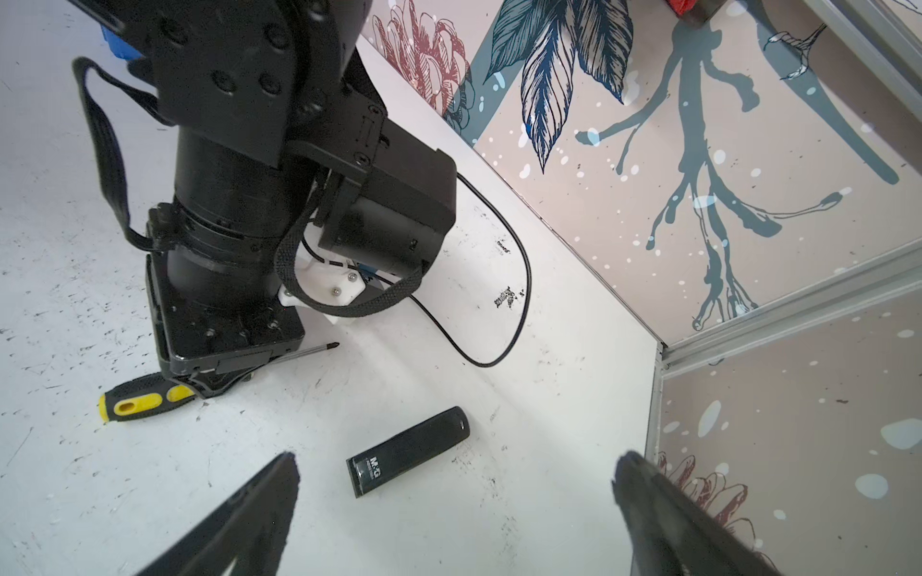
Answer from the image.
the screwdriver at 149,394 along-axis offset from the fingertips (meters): 0.101
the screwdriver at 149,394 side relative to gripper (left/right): left
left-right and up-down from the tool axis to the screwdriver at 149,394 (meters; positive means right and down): -0.212, 0.072
